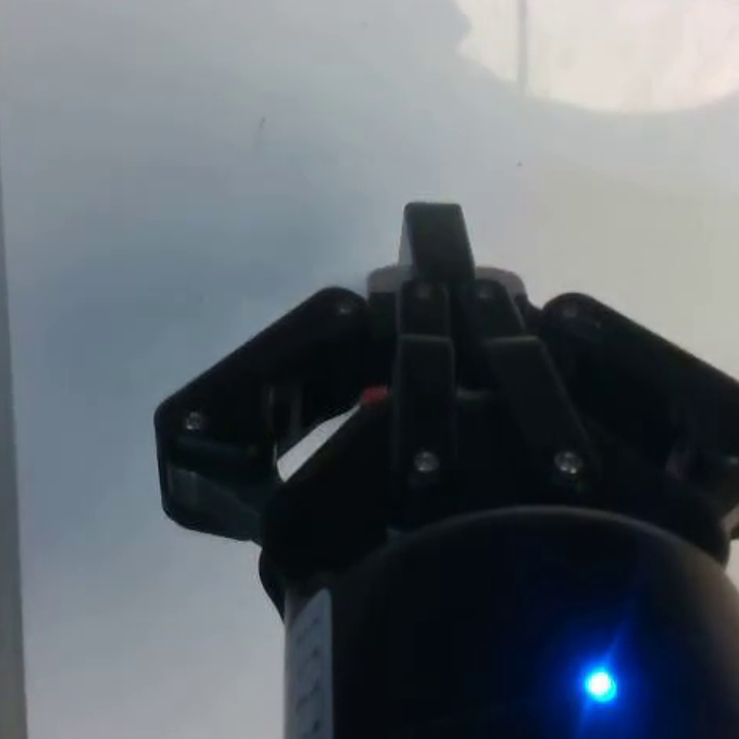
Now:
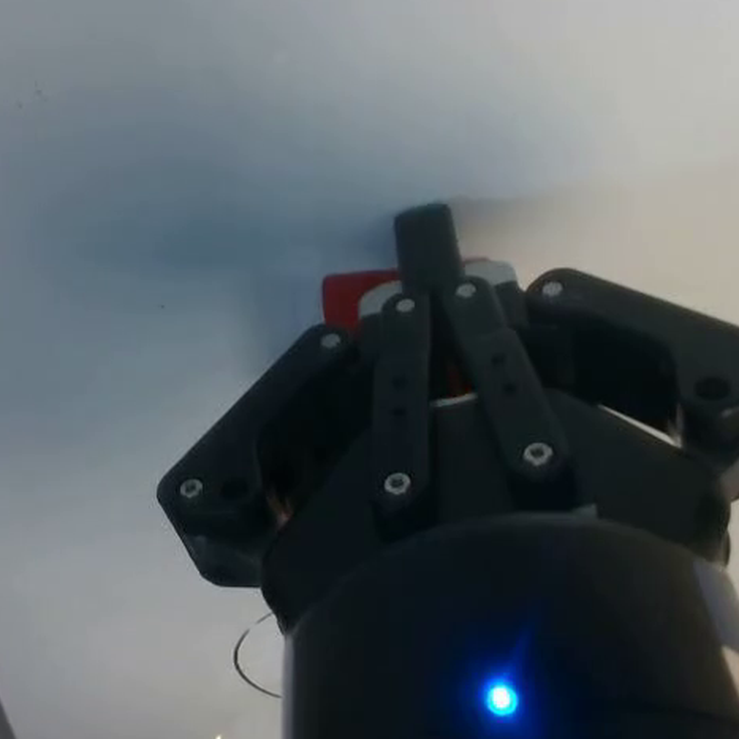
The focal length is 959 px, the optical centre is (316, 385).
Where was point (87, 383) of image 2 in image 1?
[188, 531]
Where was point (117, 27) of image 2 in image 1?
[261, 262]
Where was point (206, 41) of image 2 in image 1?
[316, 272]
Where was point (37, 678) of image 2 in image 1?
out of view
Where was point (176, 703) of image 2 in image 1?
out of view
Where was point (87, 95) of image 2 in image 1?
[233, 305]
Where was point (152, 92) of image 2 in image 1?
[276, 304]
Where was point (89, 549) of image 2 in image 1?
[156, 702]
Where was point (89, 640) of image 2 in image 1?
out of view
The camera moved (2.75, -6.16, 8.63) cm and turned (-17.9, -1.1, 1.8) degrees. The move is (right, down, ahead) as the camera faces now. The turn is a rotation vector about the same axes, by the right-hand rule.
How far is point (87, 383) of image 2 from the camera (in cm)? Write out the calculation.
Same point in image 1: (188, 531)
Lens distortion: small
With the camera's turn undone = (188, 531) rotated by (17.9, 1.1, -1.8) degrees = (207, 233)
Shift in y = 233 - 383 = -150 px
Pixels from centre = 233 - 385 = -152 px
Depth = (focal length × move down - pixels from centre × move ahead) / shift = (959 × (-6.16) - (-152) × 8.63) / (-150) = (-5907.44 - (-1311.76)) / (-150) = -4595.68 / (-150) = 30.6 cm
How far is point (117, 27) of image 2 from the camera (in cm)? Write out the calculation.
Same point in image 1: (261, 262)
Lens distortion: small
With the camera's turn undone = (261, 262) rotated by (17.9, 1.1, -1.8) degrees = (266, -64)
Shift in x = 266 - 117 = 149 px
Pixels from centre = 266 - 316 = -50 px
Depth = (focal length × move right - pixels from centre × move ahead) / shift = (959 × 2.75 - (-50) × 8.63) / 149 = (2637.25 - (-431.5)) / 149 = 3068.75 / 149 = 20.6 cm
